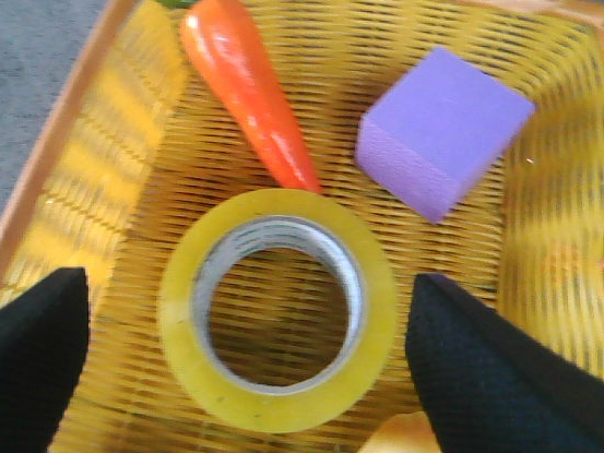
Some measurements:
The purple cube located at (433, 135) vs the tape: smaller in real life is the purple cube.
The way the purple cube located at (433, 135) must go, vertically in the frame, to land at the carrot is up.
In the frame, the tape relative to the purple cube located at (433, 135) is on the left.
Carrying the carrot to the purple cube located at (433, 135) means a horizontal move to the right in the frame.
